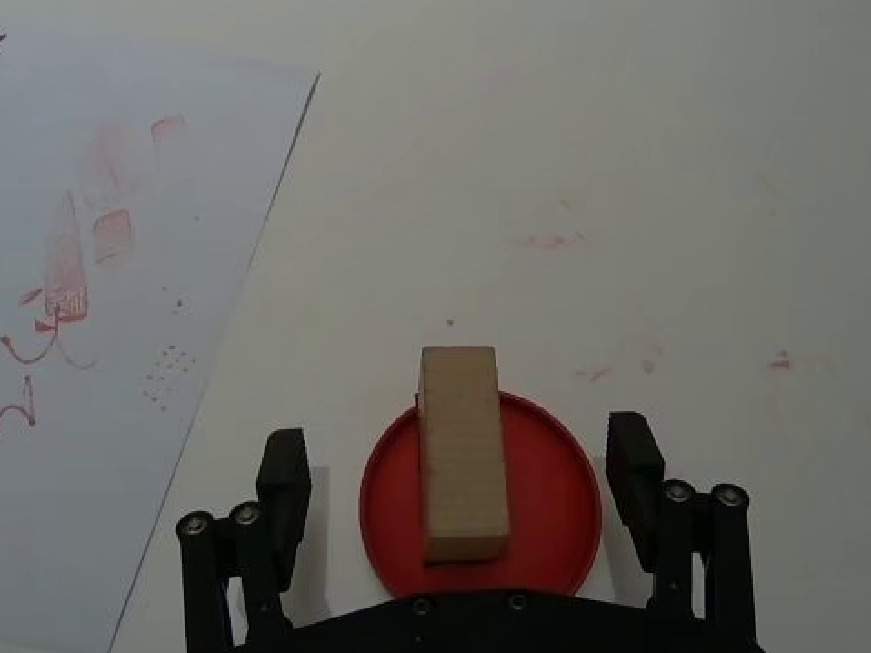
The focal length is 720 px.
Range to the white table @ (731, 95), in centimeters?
28.0 centimeters
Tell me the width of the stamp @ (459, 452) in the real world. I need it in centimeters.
2.1 centimeters
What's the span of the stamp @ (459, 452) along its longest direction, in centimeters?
5.5 centimeters
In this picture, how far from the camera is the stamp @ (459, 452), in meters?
0.183 meters
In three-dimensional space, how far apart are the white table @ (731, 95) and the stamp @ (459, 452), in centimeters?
18.6 centimeters
